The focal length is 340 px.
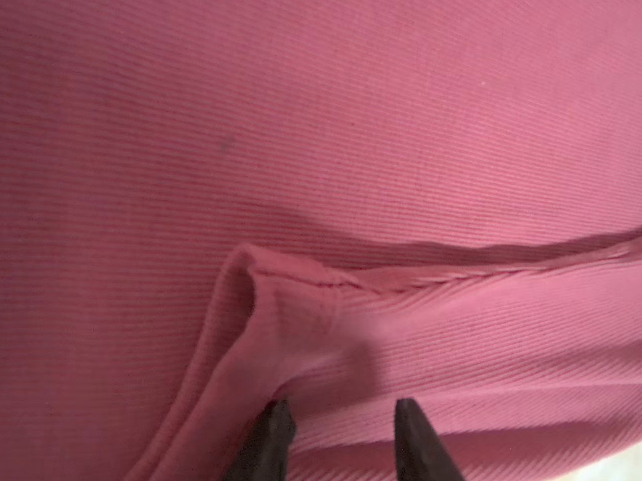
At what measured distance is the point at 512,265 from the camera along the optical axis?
11.6 centimetres

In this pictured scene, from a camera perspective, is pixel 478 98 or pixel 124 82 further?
pixel 478 98

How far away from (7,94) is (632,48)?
203 mm

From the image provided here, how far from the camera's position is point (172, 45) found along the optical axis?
0.087 m

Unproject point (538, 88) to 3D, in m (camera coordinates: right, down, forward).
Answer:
(0.077, -0.050, 0.113)

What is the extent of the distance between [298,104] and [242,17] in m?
0.025

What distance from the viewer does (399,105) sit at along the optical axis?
0.101 meters

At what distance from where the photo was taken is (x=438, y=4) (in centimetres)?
9.9

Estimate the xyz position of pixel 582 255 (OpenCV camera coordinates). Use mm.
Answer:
(102, 5, 126)

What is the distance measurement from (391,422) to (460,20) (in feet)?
0.430

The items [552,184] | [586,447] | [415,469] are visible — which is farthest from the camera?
[586,447]

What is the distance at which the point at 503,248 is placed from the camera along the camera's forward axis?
0.117m

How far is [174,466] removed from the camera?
0.100 m

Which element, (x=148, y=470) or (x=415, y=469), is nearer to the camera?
(x=415, y=469)

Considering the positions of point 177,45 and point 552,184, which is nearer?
point 177,45

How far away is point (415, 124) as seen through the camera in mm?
103

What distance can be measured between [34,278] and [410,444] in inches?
3.83

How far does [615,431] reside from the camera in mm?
161

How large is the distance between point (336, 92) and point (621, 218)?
12.8 centimetres

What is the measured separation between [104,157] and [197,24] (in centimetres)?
3.9

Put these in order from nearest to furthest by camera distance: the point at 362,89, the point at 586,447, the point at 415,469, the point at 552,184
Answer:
1. the point at 415,469
2. the point at 362,89
3. the point at 552,184
4. the point at 586,447

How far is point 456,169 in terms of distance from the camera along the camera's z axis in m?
0.108

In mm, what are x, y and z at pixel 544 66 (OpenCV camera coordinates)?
(79, -58, 113)
